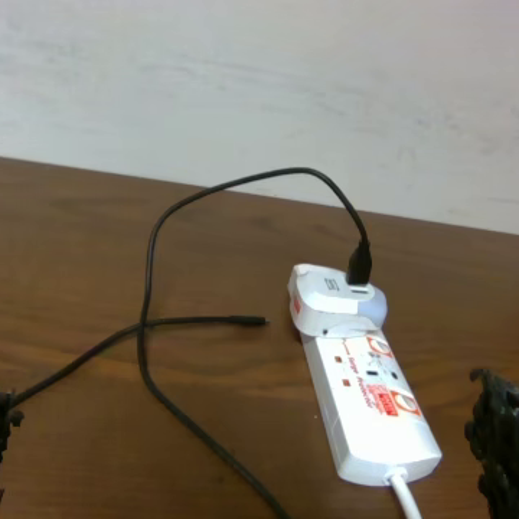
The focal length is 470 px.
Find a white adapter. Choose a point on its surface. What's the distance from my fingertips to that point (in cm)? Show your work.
Where the fingertips would meet: at (228, 429), depth ~ 9.5 cm
White adapter: at (327, 297), depth ~ 34.5 cm
Forward = object depth - fingertip depth = 34.5 - 9.5 = 25.0 cm
Right of the fingertips ~ 7.3 cm
Down from the fingertips ~ -0.5 cm
Distance = sqrt(forward**2 + right**2 + down**2) = sqrt(25.0**2 + 7.3**2 + (-0.5)**2) = 26.0 cm
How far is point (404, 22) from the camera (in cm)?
53.2
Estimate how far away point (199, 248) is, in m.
0.48
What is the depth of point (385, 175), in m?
0.62
